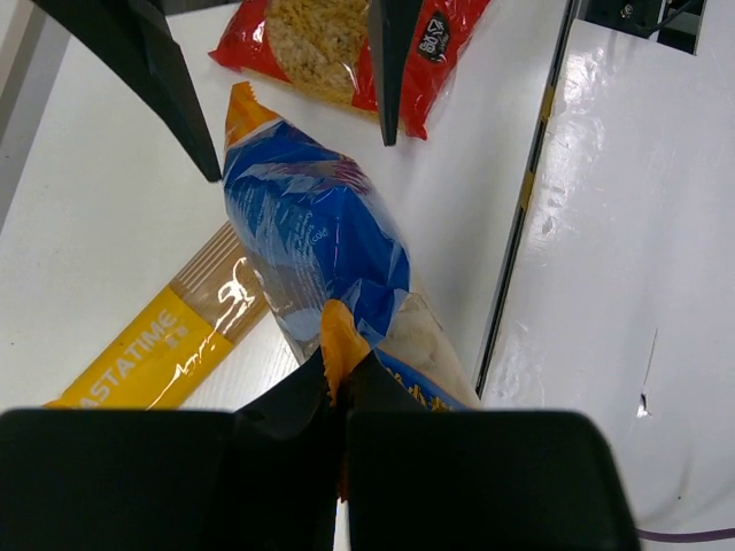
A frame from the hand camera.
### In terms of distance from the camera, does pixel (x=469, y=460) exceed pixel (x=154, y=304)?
nope

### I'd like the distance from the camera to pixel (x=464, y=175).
around 445 millimetres

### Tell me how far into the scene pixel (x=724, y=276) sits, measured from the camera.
around 444 millimetres

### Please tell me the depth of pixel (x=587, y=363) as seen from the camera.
around 432 millimetres

